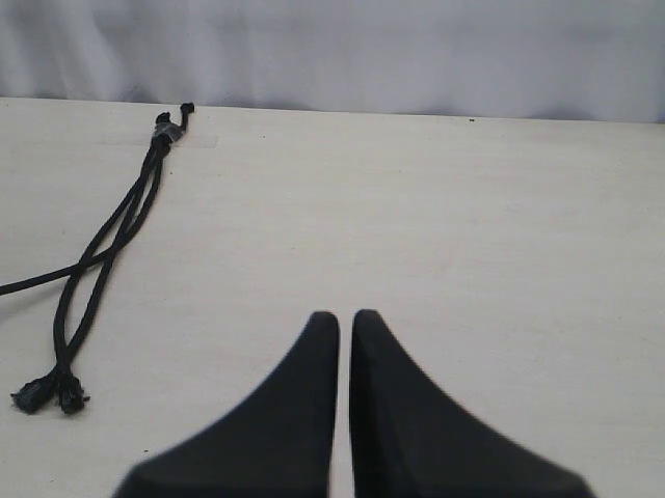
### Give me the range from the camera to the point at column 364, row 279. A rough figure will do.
~42 cm

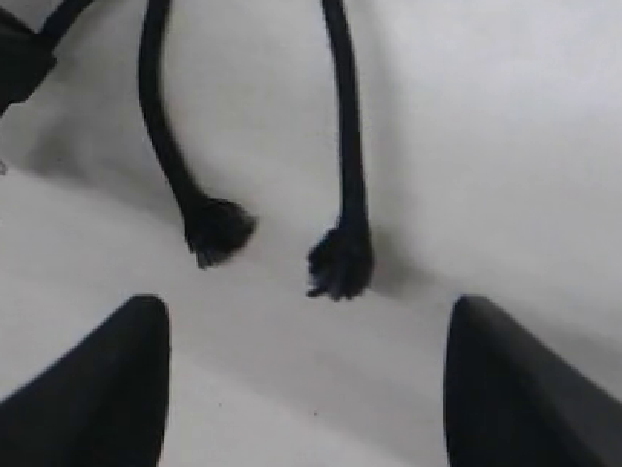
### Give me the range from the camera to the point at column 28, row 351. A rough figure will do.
~30 cm

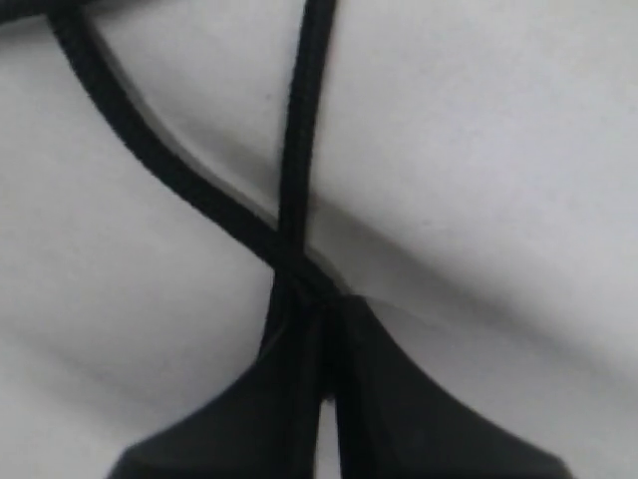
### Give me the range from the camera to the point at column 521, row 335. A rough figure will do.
~11 cm

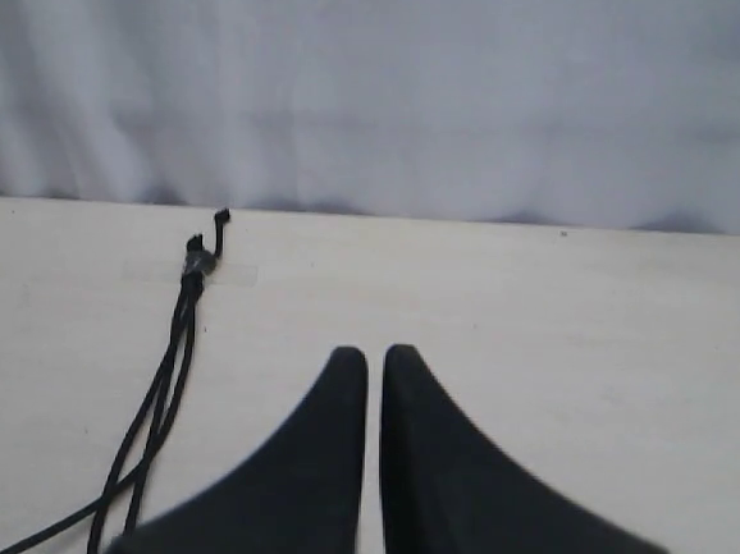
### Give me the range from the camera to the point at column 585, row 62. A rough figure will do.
~60 cm

